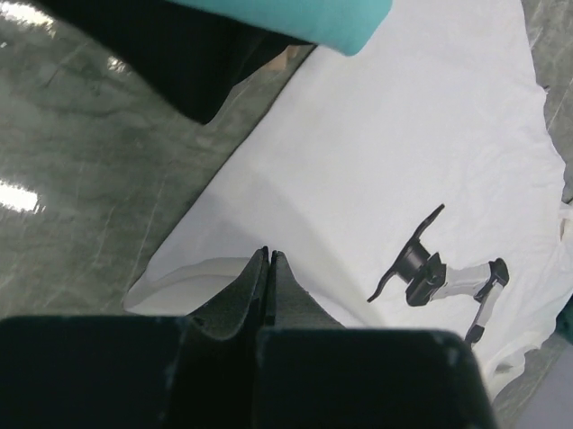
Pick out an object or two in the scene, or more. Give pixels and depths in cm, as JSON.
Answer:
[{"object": "cloth", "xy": [377, 161], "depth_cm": 28.5}]

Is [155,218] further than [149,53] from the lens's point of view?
Yes

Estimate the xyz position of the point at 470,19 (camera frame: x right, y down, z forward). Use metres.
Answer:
(0.146, -0.155, 0.277)

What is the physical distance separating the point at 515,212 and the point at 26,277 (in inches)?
19.04

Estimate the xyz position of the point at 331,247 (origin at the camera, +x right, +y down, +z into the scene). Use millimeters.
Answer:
(37, 28, 295)

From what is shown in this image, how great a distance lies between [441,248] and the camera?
37.6 cm

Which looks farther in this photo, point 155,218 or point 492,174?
point 492,174

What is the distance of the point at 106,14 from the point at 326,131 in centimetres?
15.0

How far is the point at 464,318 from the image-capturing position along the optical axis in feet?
1.515

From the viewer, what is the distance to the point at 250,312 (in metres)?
0.082

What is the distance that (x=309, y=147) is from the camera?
24.9 cm

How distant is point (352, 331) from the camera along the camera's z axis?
3.3cm

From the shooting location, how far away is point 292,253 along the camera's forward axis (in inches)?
10.89

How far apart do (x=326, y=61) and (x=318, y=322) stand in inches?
7.79

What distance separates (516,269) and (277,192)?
412 millimetres

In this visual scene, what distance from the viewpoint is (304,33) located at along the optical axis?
0.143m

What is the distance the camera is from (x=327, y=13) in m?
0.141

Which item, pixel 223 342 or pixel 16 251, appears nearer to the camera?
pixel 223 342
